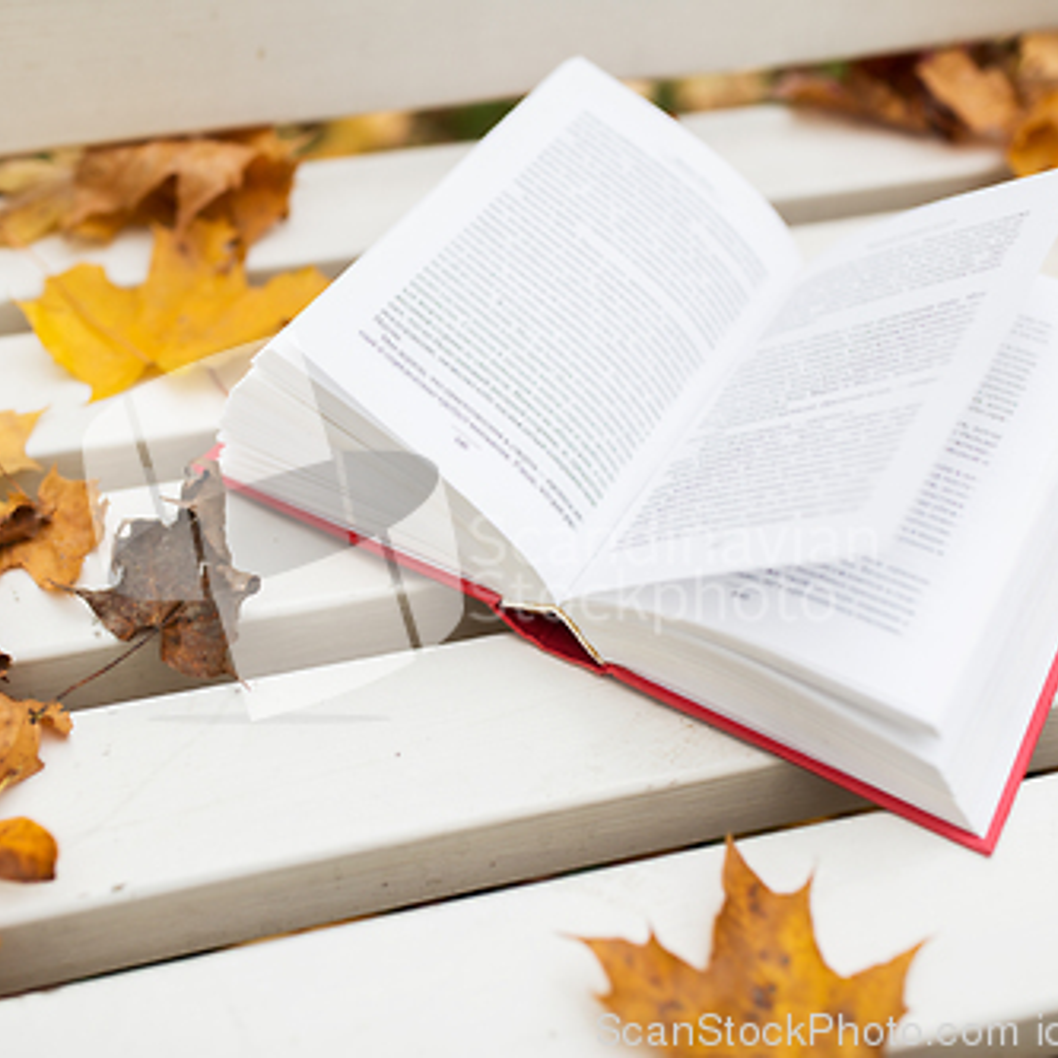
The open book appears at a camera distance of 39.7 centimeters.
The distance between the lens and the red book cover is 39.3 centimeters.
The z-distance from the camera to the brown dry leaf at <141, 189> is 54.9 centimeters.
